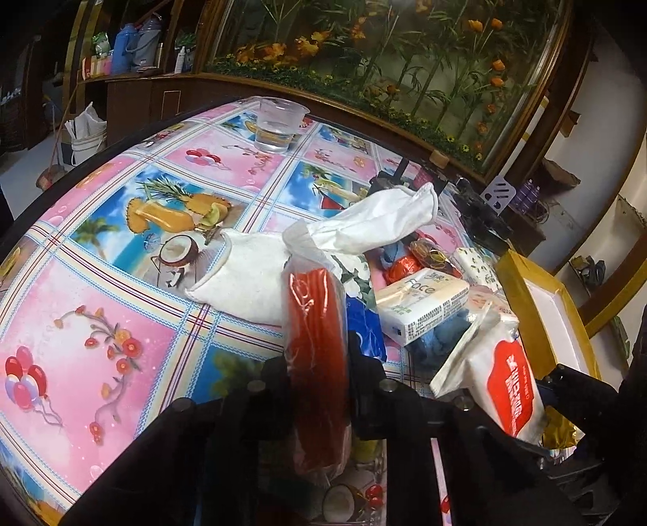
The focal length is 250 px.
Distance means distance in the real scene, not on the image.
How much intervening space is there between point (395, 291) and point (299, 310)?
0.096 meters

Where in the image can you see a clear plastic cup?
(276, 126)

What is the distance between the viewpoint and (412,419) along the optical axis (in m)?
0.061

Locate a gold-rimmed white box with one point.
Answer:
(541,312)

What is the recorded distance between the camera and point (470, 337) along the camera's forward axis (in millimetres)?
115

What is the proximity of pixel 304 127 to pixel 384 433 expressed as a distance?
56.7 cm

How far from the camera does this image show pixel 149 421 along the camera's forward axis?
0.089 m

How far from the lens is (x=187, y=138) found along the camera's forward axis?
0.875 ft

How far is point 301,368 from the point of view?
8.6cm

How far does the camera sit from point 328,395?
83 mm

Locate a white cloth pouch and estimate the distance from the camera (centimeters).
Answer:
(246, 284), 15.5 centimeters

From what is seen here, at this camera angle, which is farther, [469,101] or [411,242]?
[469,101]

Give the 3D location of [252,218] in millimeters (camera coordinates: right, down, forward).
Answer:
(-65, -50, 220)

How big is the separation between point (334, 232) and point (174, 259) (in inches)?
4.66

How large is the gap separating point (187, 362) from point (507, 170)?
1.907m

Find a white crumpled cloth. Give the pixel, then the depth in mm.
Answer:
(376, 223), 165 mm

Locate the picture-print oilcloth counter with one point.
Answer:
(101,317)

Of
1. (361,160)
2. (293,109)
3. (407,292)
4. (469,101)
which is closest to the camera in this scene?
(407,292)

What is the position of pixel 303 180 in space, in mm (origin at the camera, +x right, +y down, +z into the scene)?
(-25, -117, 302)

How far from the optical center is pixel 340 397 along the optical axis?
0.275ft

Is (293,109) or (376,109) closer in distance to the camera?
(293,109)

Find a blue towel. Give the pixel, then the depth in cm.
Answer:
[437,344], 15.0 cm

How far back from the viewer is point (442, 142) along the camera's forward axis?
3.810 feet
